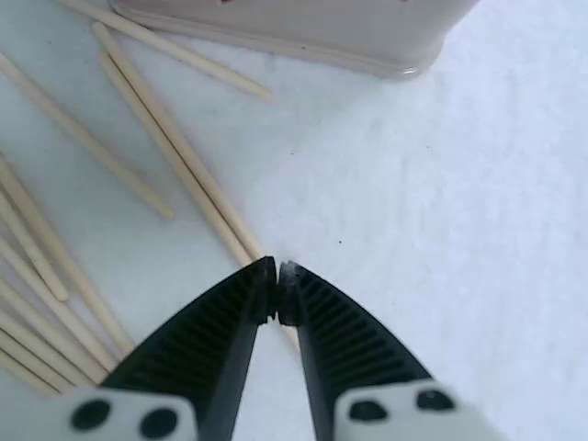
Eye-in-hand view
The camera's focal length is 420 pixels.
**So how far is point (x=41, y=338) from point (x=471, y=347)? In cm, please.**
18.9 centimeters

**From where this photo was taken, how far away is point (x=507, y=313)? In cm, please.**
18.2 centimeters

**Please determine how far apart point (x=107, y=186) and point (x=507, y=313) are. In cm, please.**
18.4 centimeters

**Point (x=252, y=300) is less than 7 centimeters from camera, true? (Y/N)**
N

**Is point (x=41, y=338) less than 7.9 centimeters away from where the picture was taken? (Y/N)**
N

